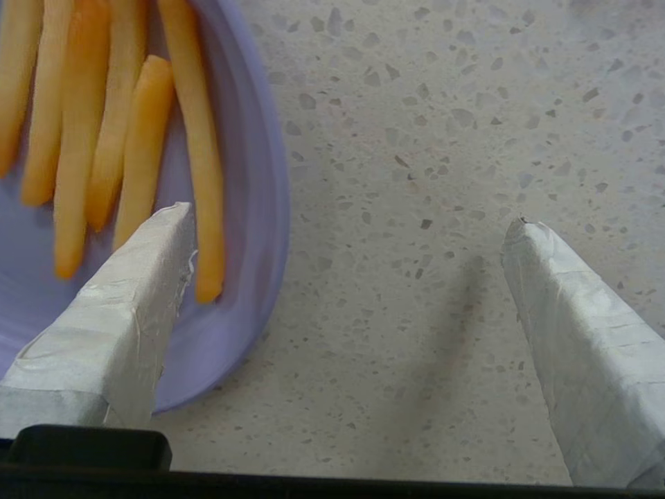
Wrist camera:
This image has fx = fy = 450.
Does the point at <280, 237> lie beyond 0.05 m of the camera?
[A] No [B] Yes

B

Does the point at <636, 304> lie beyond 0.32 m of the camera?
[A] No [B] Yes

A

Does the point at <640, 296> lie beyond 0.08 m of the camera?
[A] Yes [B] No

A

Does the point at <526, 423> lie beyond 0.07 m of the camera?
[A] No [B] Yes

B

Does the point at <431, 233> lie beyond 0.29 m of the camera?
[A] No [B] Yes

A

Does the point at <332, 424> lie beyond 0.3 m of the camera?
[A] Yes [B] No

B

